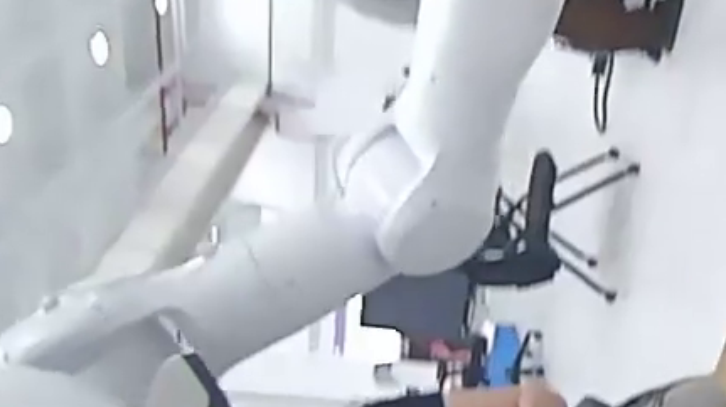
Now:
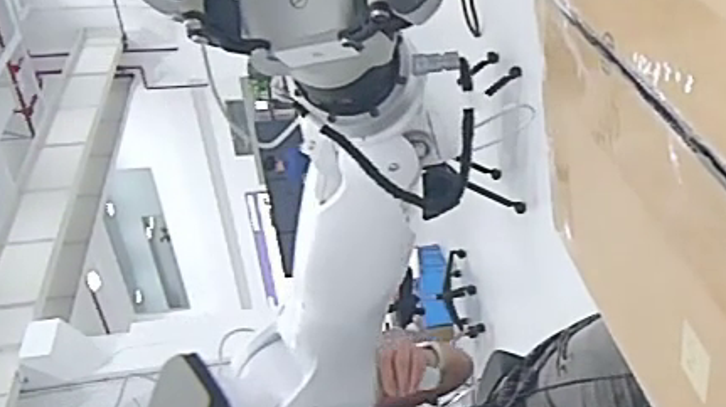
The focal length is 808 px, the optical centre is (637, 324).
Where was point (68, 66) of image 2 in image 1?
[213, 100]
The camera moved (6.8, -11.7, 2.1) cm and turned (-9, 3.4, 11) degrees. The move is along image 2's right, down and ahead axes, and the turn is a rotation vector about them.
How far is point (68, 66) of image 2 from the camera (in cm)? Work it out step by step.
In image 1: (213, 100)
Lens distortion: too large to triangulate
Estimated depth ≈ 547.4 cm
